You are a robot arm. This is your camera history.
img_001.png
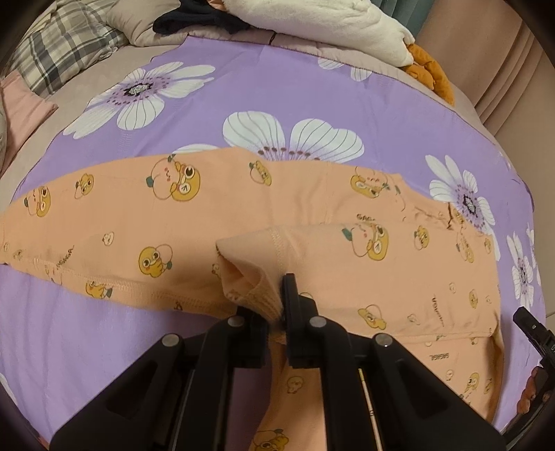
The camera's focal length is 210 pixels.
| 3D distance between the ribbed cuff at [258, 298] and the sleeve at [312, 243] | 7.1 centimetres |
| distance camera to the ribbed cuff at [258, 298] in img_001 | 8.6 centimetres |
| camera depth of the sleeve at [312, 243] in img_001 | 14.6 centimetres |
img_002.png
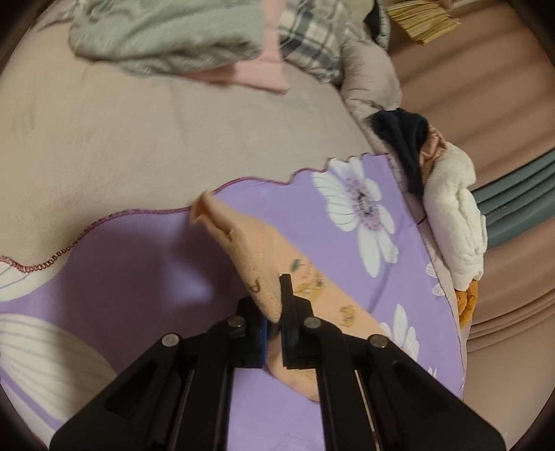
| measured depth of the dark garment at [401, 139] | 47.6 centimetres |
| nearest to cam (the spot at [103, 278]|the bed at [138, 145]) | the spot at [103, 278] |
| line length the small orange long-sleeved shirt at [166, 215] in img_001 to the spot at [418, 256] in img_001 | 22.5 centimetres |
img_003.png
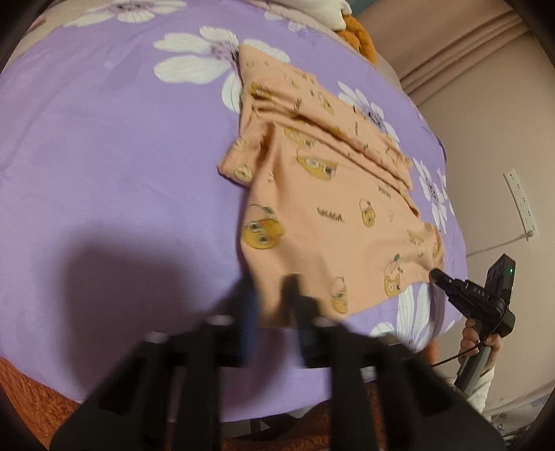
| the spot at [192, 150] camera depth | 12.9 centimetres |
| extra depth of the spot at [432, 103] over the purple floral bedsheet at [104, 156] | 105.7 centimetres |
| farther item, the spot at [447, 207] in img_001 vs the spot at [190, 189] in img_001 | the spot at [447, 207] in img_001 |
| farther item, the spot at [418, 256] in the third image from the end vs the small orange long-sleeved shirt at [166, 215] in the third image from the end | the spot at [418, 256] in the third image from the end |
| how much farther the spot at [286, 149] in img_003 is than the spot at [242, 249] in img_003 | 4.5 centimetres |
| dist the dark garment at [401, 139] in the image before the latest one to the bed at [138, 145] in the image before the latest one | 59.1 centimetres |
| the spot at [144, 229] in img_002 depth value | 11.1 centimetres |
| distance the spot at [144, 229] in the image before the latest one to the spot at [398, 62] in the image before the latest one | 155.6 centimetres |
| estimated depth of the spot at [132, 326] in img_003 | 7.5 centimetres |
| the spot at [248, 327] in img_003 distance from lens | 7.6 centimetres |
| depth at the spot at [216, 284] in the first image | 12.5 centimetres |
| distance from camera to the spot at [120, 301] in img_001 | 9.7 centimetres |
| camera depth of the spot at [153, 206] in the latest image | 10.2 centimetres |
